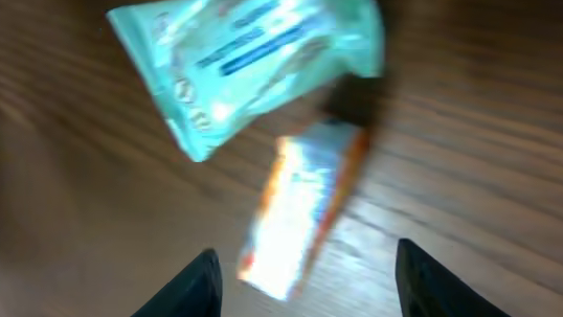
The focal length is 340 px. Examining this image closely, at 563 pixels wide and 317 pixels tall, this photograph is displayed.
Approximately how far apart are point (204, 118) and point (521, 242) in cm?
15.5

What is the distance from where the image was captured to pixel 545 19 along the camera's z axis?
0.400 feet

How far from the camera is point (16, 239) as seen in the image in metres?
0.335

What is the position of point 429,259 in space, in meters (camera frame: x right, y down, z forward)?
(0.035, 0.024, 0.078)

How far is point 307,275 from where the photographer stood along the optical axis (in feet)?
0.663

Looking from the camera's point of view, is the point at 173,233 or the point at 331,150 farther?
the point at 173,233

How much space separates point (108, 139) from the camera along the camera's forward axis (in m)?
0.244

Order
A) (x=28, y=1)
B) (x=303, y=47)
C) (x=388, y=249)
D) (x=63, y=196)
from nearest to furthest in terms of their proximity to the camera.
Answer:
(x=303, y=47) < (x=388, y=249) < (x=28, y=1) < (x=63, y=196)

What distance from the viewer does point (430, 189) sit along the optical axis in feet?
0.518

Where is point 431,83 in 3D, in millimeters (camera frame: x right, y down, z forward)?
(66, -33, 145)

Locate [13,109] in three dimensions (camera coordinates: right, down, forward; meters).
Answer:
(-0.216, -0.040, 0.282)

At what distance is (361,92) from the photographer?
0.523ft

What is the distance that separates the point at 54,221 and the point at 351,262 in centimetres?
25.7

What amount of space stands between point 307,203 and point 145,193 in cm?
15.5

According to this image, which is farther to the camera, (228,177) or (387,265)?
(228,177)

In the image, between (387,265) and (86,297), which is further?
(86,297)

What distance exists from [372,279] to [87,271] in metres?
0.245

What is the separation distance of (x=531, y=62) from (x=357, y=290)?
0.140 meters

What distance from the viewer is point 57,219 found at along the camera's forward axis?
0.976 feet

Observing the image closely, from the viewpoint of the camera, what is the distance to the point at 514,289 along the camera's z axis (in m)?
0.153

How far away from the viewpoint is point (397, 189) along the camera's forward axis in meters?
0.165

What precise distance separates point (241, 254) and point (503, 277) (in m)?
0.145

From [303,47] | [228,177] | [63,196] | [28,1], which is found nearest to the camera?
[303,47]
